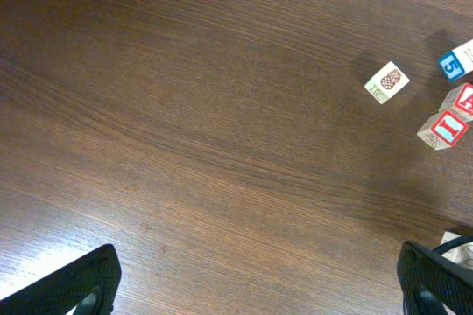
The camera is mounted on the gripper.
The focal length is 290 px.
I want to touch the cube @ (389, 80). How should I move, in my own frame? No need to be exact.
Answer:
right by 6 inches, up by 0 inches, forward by 10 inches
